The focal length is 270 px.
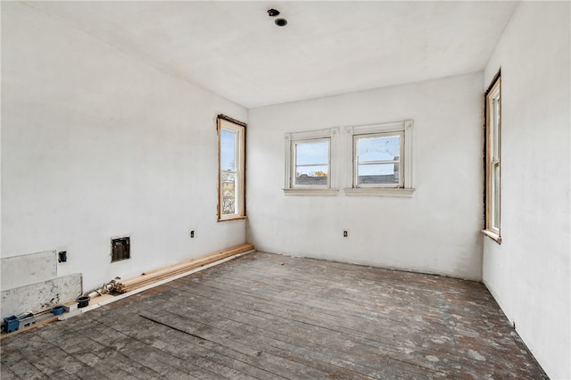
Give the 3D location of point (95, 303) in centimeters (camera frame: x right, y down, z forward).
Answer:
(-203, 122, 287)

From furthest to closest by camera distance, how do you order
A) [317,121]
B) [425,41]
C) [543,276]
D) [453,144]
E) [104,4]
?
[317,121], [453,144], [425,41], [104,4], [543,276]

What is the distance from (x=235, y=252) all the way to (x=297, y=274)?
1.50m

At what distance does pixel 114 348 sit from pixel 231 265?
7.93 ft

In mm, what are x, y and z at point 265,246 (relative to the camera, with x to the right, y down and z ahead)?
(-410, 1157, 5480)

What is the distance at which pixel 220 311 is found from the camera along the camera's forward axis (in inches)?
109

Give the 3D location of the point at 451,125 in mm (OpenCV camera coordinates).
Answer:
(2460, -956, 3967)

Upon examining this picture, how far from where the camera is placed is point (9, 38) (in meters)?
2.42

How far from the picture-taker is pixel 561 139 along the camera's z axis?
168cm

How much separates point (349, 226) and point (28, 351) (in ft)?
13.5

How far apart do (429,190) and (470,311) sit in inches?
72.7

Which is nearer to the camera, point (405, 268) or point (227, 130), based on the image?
point (405, 268)

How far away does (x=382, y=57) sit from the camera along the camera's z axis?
346 cm

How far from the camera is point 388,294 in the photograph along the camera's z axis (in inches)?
128

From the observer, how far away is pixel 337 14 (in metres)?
2.62

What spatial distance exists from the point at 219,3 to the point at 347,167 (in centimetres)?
314

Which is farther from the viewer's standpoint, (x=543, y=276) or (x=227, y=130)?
(x=227, y=130)

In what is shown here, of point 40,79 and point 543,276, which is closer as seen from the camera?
point 543,276

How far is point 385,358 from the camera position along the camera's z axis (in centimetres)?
201

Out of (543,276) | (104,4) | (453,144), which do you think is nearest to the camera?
(543,276)

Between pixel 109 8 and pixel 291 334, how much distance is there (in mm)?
3456

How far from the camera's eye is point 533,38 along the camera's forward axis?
6.93ft

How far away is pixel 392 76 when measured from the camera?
4020 mm
